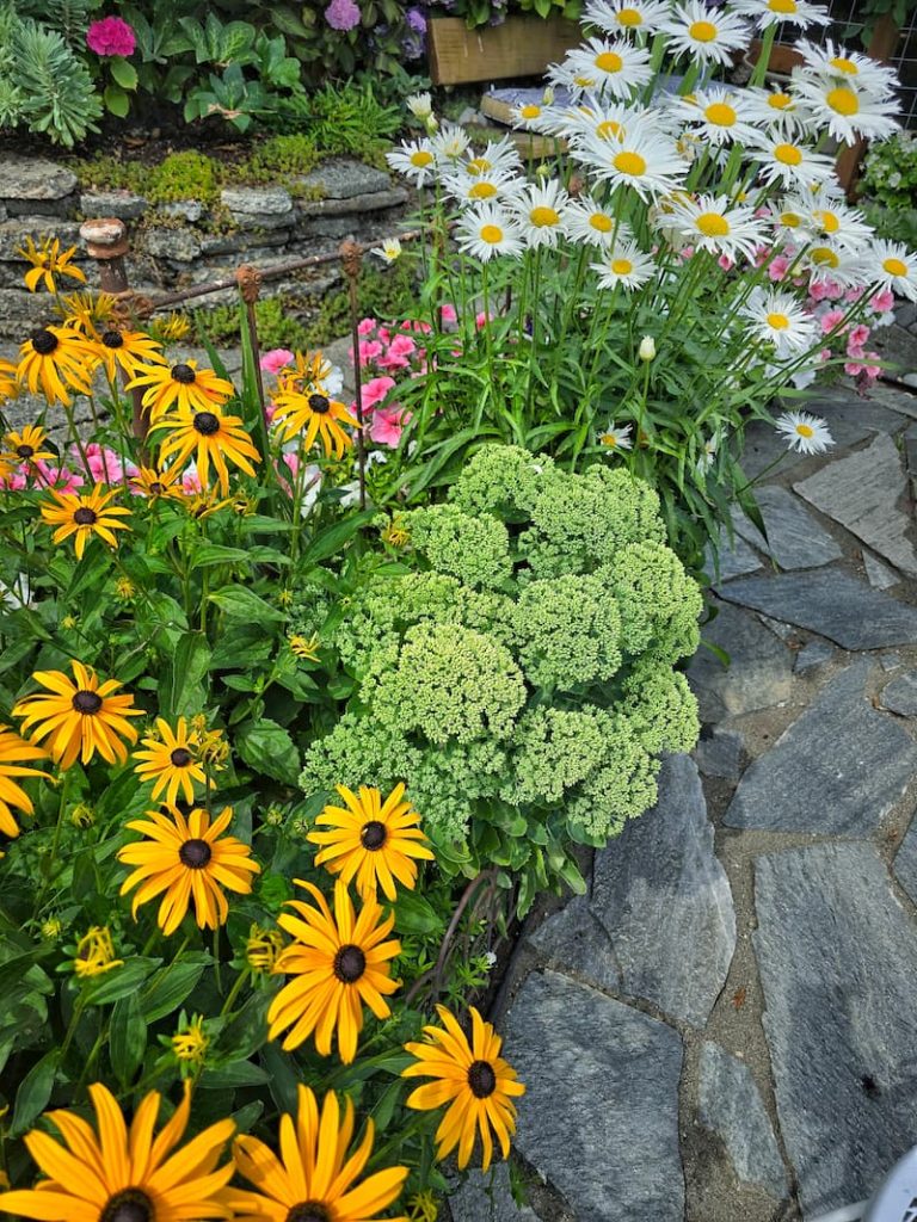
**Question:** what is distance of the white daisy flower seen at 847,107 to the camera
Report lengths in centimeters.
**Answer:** 122.0 cm

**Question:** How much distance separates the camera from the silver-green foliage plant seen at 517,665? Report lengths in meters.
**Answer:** 1.108 m

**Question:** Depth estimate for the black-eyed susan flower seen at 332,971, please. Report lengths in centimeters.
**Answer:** 77.1 cm

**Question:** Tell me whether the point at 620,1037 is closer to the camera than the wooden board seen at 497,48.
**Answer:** Yes

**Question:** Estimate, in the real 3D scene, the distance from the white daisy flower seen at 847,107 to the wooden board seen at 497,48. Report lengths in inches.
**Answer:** 67.4 in

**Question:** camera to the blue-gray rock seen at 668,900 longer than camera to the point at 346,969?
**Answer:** Yes

